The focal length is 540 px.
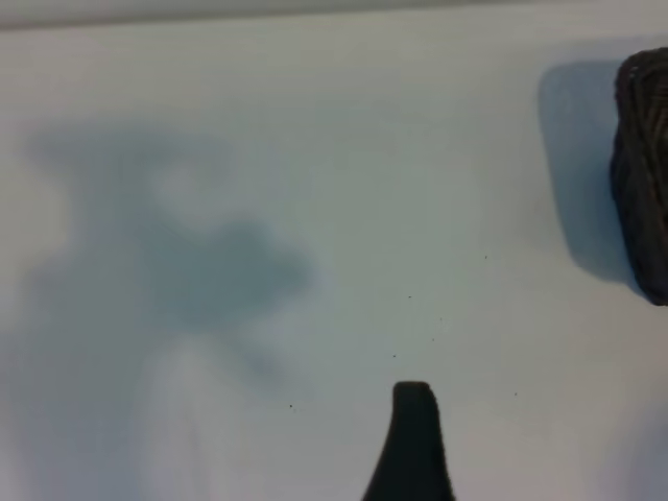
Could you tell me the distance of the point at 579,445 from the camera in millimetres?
416

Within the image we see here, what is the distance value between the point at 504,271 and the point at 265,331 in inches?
8.16

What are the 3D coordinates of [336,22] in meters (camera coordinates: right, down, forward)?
(-0.004, -0.213, 0.539)

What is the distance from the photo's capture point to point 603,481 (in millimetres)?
407

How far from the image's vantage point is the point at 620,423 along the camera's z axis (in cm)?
42.4

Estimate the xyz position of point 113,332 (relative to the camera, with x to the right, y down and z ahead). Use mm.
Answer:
(-179, 75, 427)

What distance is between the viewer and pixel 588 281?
46.2 cm

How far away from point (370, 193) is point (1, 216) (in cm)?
30.9

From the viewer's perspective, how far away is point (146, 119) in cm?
48.9

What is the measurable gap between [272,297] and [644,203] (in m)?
0.301

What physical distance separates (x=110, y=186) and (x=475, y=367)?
0.342 m

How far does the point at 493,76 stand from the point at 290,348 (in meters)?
0.324

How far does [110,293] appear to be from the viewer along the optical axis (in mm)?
437

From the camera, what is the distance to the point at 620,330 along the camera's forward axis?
0.449m

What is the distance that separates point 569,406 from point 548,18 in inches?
15.04

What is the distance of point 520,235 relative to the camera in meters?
0.473

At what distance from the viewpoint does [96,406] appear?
406mm

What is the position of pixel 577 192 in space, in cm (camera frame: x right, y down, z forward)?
(21.4, -4.0, 48.9)
